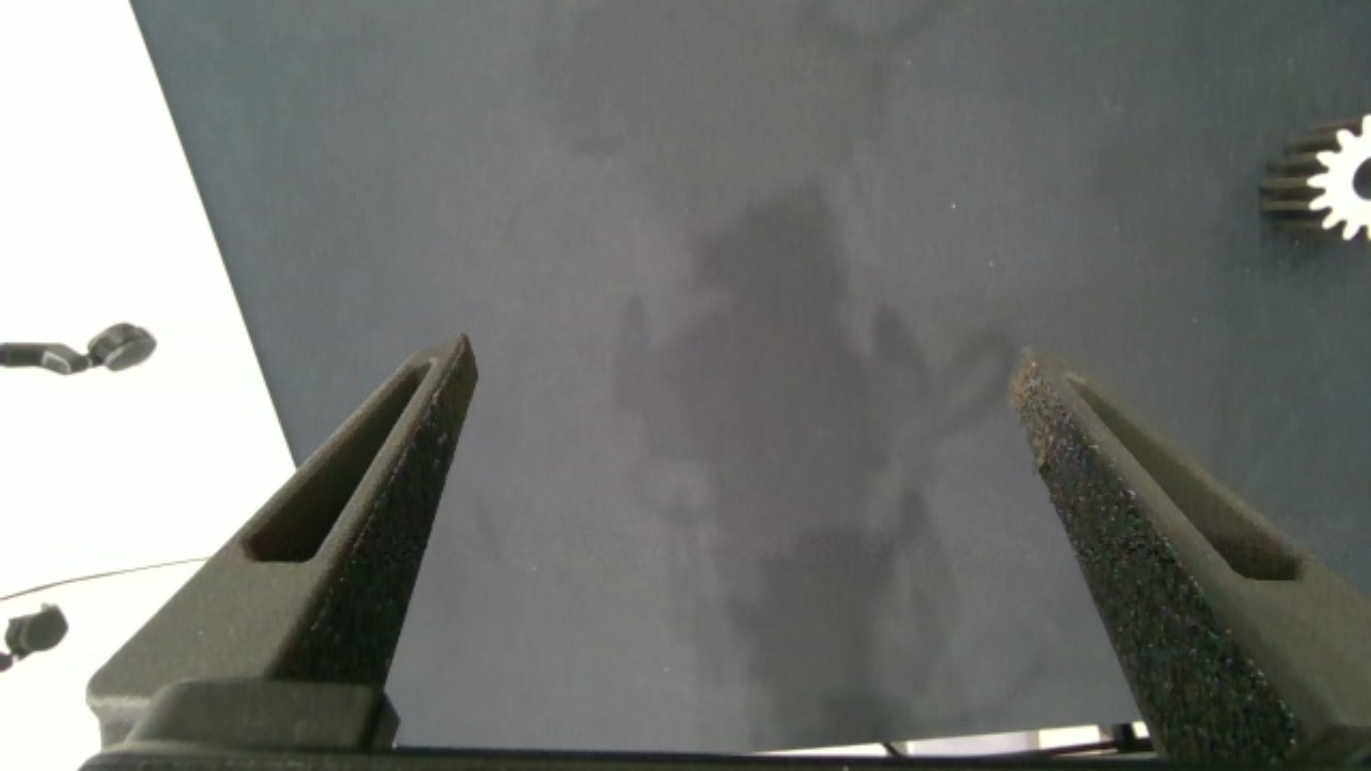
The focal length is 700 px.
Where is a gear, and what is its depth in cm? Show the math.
Pixel: (1316, 189)
Endpoints: (1316, 129), (1316, 230)
Apparent span = 230 - 129 = 101 px
Real span ≈ 3.7 cm
Depth = focal length * real span / apparent span = 700 * 3.7 / 101 = 25.6 cm
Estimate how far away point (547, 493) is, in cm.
33.2
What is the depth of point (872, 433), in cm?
30.6
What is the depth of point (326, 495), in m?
0.088
